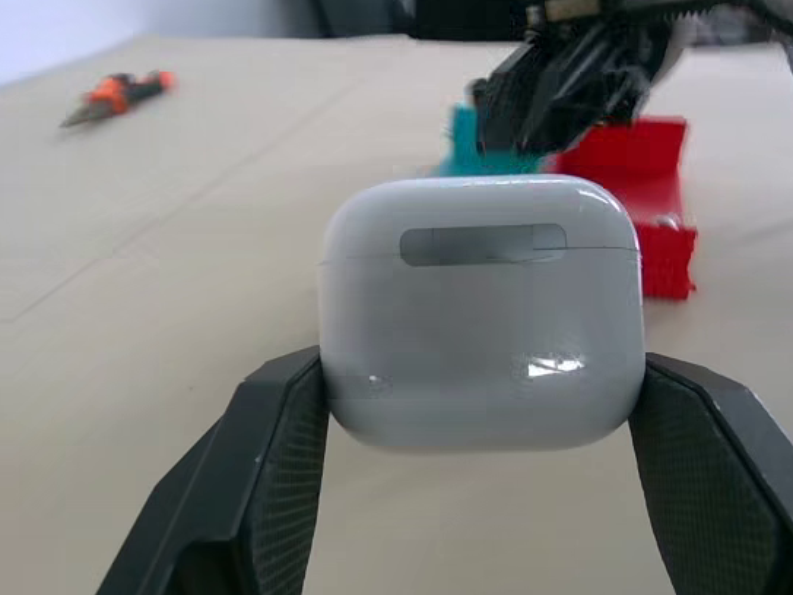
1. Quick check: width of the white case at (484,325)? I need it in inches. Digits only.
2.0
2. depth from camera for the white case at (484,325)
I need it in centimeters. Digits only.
9.0
